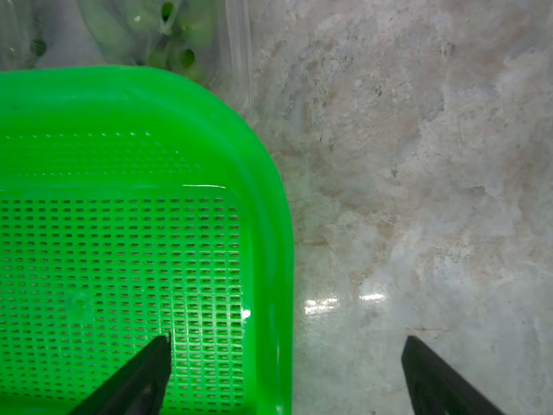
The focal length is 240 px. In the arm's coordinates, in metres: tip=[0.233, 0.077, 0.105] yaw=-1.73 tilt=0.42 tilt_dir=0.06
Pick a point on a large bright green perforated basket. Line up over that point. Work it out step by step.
Large bright green perforated basket: at (127, 238)
Spot straight below the gripper: (306, 273)
Error right in the picture ~ -0.148 m
Error up in the picture ~ 0.024 m
Picture right, in the arm's axes = (cos(yaw), sin(yaw)) = (cos(-1.73), sin(-1.73)) = (-0.159, -0.987)
Picture up, in the arm's axes = (-sin(yaw), cos(yaw)) = (0.987, -0.159)
Move = error right * picture right + error up * picture up = -0.148 * (-0.159, -0.987) + 0.024 * (0.987, -0.159) = (0.047, 0.142) m
New position = tip + move = (0.233, 0.077) + (0.047, 0.142) = (0.280, 0.219) m
Distance to move = sqrt(0.047**2 + 0.142**2) = 0.150 m
Lined up before moving (within 0.02 m)? 0.150 >= 0.02, so no
